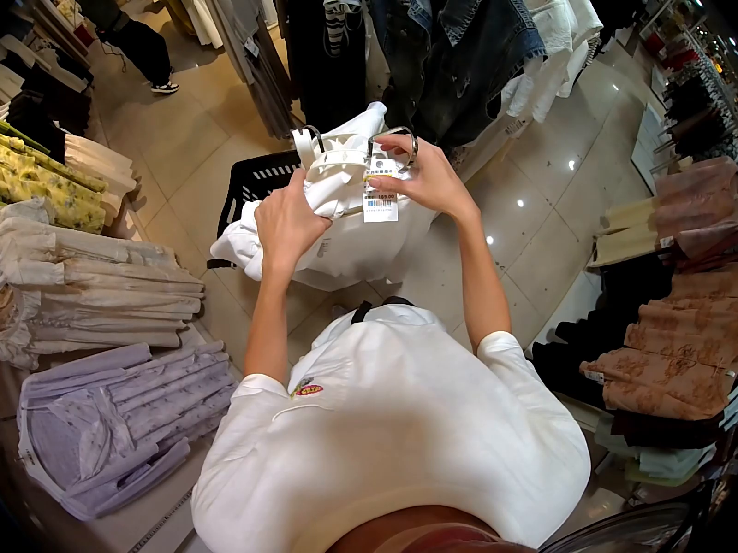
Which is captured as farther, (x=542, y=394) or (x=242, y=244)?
(x=242, y=244)

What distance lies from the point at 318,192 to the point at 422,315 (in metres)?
0.353

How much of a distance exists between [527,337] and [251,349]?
1.634 m

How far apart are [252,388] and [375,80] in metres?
0.875

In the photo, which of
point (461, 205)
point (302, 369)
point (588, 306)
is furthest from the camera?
point (588, 306)

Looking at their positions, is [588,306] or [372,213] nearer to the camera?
[372,213]

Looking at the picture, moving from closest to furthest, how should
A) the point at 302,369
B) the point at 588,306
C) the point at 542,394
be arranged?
the point at 542,394 < the point at 302,369 < the point at 588,306

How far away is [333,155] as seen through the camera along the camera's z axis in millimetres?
312

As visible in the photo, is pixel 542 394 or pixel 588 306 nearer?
pixel 542 394

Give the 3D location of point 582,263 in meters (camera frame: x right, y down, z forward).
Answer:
(1.352, -0.062, 1.417)

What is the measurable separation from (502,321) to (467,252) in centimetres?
11.7

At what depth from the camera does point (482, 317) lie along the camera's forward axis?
0.371m

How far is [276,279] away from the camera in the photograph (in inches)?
12.91

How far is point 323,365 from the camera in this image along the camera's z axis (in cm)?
40.2

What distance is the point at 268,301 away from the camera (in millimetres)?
336

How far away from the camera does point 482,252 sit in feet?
1.128

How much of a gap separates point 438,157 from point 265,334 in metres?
0.317

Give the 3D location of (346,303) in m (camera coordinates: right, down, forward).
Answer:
(-0.110, 0.136, 1.408)

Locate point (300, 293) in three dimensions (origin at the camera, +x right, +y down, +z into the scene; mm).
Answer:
(-328, 83, 1325)

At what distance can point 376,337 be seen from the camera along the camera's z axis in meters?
0.404

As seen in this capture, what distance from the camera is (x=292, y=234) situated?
32.6 cm

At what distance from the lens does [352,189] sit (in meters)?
0.377

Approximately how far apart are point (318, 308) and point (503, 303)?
1.138m
